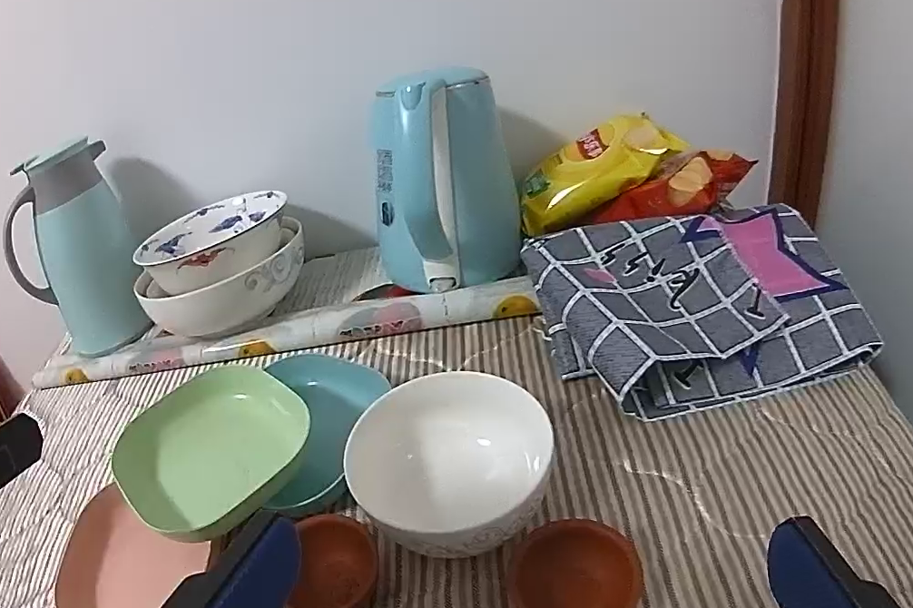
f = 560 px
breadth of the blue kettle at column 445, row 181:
5.0 in
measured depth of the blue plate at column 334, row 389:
16.7 in
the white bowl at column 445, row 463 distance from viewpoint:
14.0 in
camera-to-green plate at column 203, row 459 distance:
13.6 in
